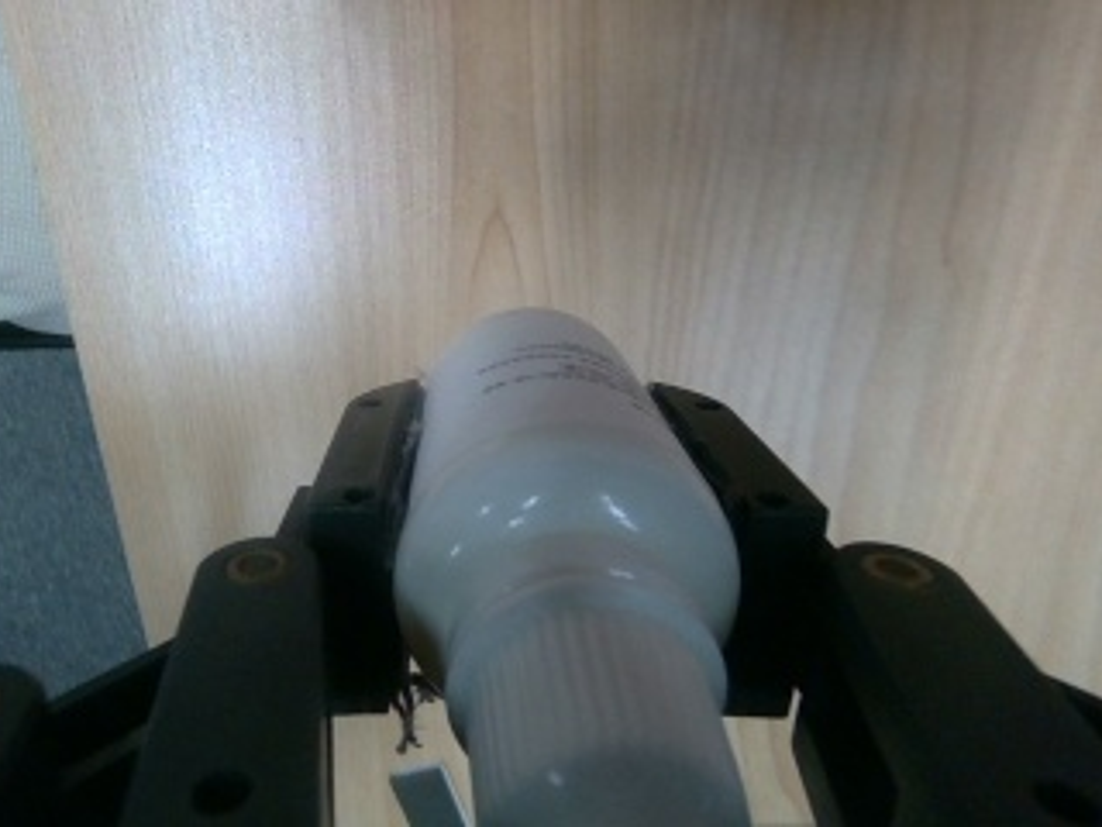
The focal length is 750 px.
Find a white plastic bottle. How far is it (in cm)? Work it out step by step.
Location: (566, 553)
Edge pixels: (396, 576), (733, 562)
Size in pixels = sqrt((733 - 396)^2 + (576 - 562)^2) = 337 px
Physical size ≈ 3.3 cm
Depth = focal length * physical size / size in pixels = 750 * 3.3 / 337 = 7.3 cm
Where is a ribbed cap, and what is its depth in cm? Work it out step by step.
Location: (583, 694)
Edge pixels: (452, 715), (718, 715)
Size in pixels = 718 - 452 = 266 px
Physical size ≈ 2.1 cm
Depth = focal length * physical size / size in pixels = 750 * 2.1 / 266 = 5.9 cm
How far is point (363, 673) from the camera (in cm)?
8.0
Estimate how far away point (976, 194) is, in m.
0.21
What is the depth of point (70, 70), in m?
0.20
